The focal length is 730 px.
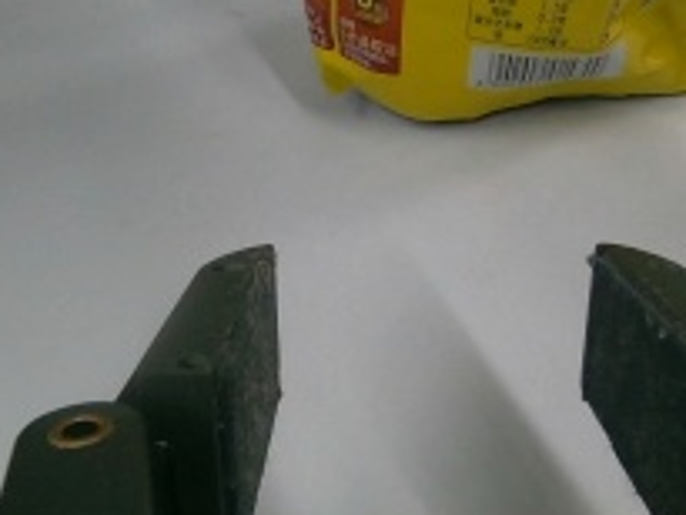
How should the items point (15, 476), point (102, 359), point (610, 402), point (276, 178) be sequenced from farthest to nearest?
point (276, 178)
point (102, 359)
point (610, 402)
point (15, 476)

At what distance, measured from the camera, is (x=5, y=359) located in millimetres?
163

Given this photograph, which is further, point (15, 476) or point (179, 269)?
point (179, 269)

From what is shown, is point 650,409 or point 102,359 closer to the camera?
point 650,409

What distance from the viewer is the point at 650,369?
0.080m

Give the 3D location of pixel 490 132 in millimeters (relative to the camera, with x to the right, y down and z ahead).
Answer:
(36, -31, 177)

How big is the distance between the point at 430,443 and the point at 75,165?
0.122m

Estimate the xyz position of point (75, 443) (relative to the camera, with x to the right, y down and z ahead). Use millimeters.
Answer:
(-24, 17, 65)

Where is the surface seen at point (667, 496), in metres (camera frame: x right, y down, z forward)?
(0.035, 0.026, 0.077)

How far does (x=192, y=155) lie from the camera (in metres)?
0.190

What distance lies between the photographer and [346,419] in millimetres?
140

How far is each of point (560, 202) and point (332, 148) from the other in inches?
2.27

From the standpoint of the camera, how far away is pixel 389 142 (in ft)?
0.594

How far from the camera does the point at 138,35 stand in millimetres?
226

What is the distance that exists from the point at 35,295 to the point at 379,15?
0.101 m

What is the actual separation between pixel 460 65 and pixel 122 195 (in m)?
0.090

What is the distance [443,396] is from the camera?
0.139m

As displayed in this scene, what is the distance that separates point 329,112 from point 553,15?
0.224 feet

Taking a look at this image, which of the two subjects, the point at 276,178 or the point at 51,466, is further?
the point at 276,178

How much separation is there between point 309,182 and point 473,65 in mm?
49

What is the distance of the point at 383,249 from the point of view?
0.162 metres

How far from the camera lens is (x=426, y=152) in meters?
0.177

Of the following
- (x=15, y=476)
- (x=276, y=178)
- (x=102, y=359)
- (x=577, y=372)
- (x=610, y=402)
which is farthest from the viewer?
(x=276, y=178)
